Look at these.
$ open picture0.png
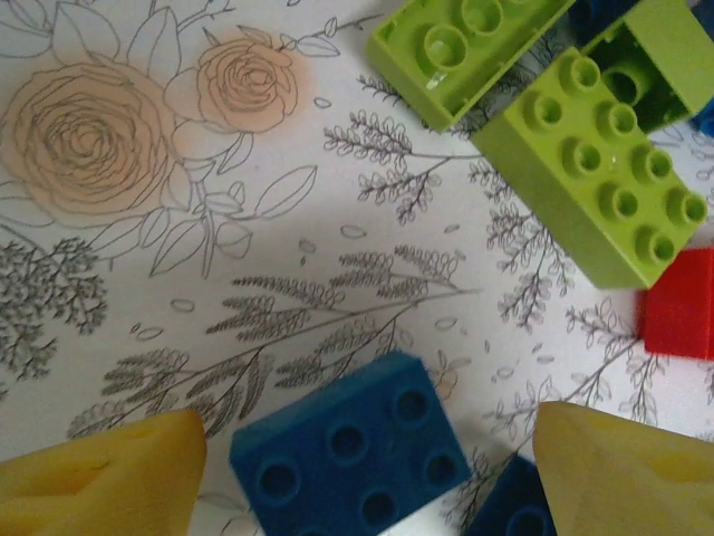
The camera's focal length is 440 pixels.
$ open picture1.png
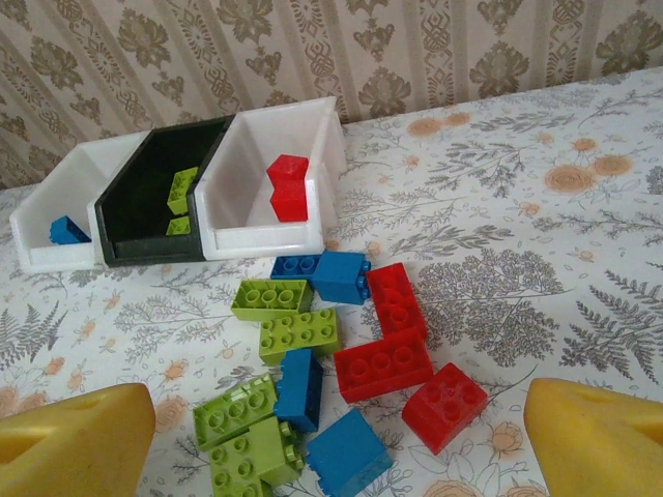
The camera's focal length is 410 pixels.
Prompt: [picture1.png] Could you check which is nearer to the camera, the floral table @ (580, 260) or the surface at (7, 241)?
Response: That would be the floral table @ (580, 260).

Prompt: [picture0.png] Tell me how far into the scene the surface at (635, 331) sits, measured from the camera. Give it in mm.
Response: Roughly 138 millimetres from the viewpoint.

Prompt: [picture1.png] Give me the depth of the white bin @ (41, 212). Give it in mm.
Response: 473 millimetres from the camera.

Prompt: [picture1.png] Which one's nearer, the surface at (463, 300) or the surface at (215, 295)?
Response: The surface at (463, 300) is nearer the lens.

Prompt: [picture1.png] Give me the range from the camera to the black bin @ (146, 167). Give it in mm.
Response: About 478 millimetres from the camera.

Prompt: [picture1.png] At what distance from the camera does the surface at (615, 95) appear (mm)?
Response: Estimated at 441 millimetres.

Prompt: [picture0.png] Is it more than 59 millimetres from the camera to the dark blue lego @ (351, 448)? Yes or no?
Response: yes

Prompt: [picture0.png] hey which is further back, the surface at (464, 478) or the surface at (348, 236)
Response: The farther one is the surface at (348, 236).

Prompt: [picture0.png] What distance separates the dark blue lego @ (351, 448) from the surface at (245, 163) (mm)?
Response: Somewhere around 75 millimetres.

